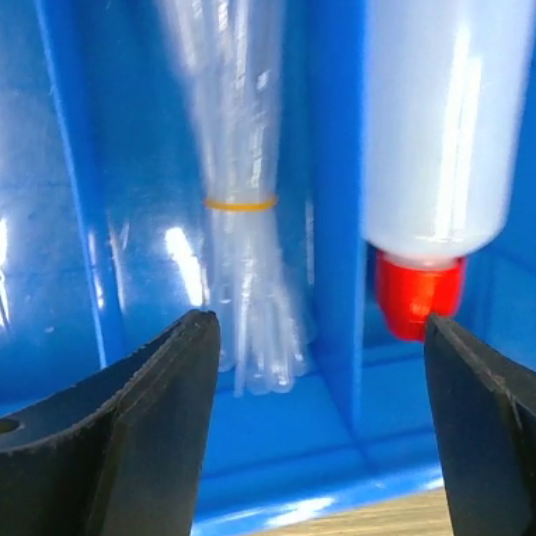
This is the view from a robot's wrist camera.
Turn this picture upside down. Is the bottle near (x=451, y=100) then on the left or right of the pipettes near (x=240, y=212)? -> Left
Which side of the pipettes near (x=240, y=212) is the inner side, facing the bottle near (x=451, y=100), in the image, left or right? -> Right
